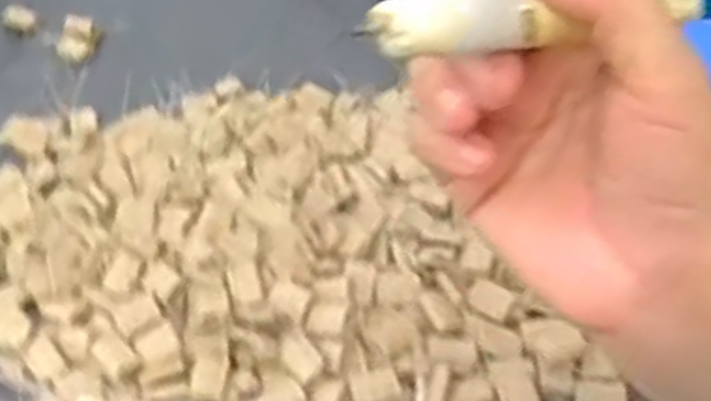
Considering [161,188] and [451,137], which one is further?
[161,188]

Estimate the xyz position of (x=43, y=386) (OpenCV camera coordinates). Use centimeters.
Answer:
(-13.3, 7.9, 43.9)

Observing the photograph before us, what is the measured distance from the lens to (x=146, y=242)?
0.476 metres

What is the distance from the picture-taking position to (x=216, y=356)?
0.439 m

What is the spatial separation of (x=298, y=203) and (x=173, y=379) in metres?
0.101

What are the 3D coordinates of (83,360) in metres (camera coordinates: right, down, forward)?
(-0.116, 0.068, 0.441)

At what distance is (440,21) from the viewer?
26.0 cm

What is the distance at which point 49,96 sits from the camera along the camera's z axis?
57.1 centimetres

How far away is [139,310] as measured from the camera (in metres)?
0.450

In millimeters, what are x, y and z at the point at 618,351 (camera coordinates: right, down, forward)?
(78, 45, 315)

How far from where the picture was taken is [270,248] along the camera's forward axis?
464 millimetres

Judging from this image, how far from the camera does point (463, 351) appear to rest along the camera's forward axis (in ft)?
1.444

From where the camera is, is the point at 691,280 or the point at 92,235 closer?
the point at 691,280

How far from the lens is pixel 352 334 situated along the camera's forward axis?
0.435 meters

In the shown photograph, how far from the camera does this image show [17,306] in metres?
0.470

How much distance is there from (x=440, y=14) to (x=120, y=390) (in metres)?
0.244

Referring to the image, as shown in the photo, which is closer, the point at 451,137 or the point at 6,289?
the point at 451,137

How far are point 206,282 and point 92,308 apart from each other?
52 mm

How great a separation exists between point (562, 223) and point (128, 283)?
0.716ft

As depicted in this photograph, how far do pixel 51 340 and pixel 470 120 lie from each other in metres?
0.245

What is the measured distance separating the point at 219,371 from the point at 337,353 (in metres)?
0.050
